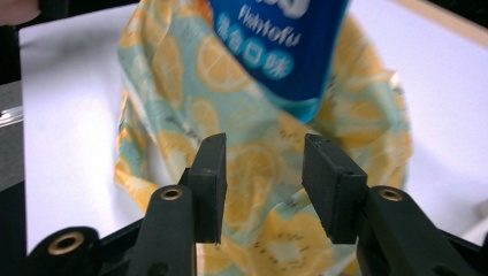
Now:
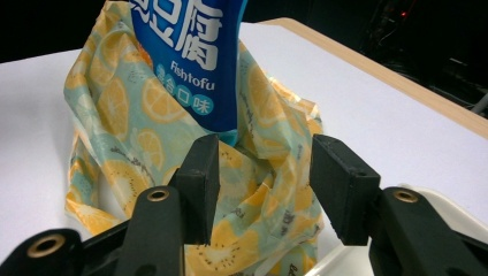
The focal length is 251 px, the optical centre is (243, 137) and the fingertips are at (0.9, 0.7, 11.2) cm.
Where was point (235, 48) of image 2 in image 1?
out of view
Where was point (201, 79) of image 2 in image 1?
[284, 28]
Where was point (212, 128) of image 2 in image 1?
[287, 95]
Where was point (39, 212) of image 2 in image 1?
[90, 179]
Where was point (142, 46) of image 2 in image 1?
out of view
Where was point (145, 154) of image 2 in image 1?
[200, 127]
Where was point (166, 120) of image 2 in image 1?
[224, 88]
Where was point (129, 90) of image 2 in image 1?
[183, 50]
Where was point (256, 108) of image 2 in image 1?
[341, 69]
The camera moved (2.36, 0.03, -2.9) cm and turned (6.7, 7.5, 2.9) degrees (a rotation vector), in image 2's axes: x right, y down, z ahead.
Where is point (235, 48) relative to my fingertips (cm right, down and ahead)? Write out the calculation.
In image 1: out of view, so can't triangulate
Depth ≈ 14.1 cm
Right of the camera = (x − centre x) × depth ÷ focal length = (235 − 243) × 14.1 ÷ 251 = -0.4 cm
Down from the camera = (y − centre y) × depth ÷ focal length = (48 − 137) × 14.1 ÷ 251 = -5.0 cm
From the fingertips = (right, down, depth) − fingertips = (-0.4, -5.0, 14.1) − (0.9, 0.7, 11.2) = (-1.3, -5.7, 2.9) cm
Is that point where the fingertips would close? no
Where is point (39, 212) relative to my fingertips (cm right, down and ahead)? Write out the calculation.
In image 1: (90, 179)
Lens distortion: small
With the camera's turn undone = (90, 179) rotated by (-6.7, -7.5, -2.9) degrees = (38, 225)
Parallax in y = 225 − 212 = 13 px
Pixels from centre = 225 − 137 = 88 px
Depth = (focal length × move down − pixels from centre × move ahead) ÷ parallax = (251 × 0.03 − 88 × (-2.9)) ÷ 13 = (7.53 − (-255.2)) ÷ 13 = 262.73 ÷ 13 = 20.2 cm
Right of the camera ≈ -16.6 cm
Down from the camera ≈ 6.1 cm
From the fingertips = (right, down, depth) − fingertips = (-16.6, 6.1, 20.2) − (0.9, 0.7, 11.2) = (-17.5, 5.4, 9.0) cm
Is that point where the fingertips would close? no
